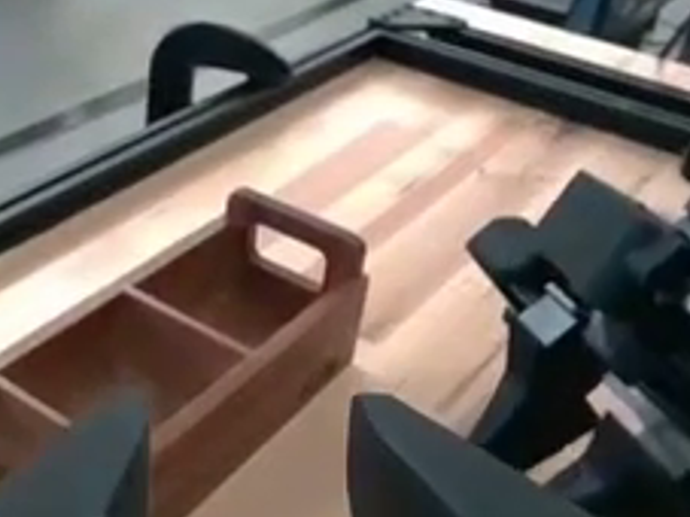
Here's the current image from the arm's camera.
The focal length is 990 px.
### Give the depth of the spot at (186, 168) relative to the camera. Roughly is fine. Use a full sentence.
The camera sees the spot at (186, 168) at a depth of 24 inches.

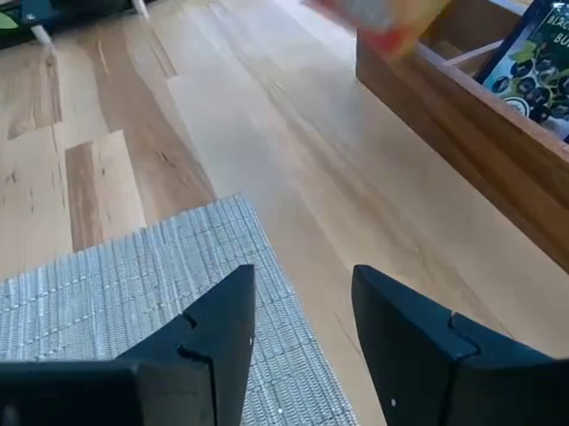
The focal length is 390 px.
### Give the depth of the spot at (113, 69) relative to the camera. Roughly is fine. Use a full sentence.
The camera sees the spot at (113, 69) at a depth of 14 inches.

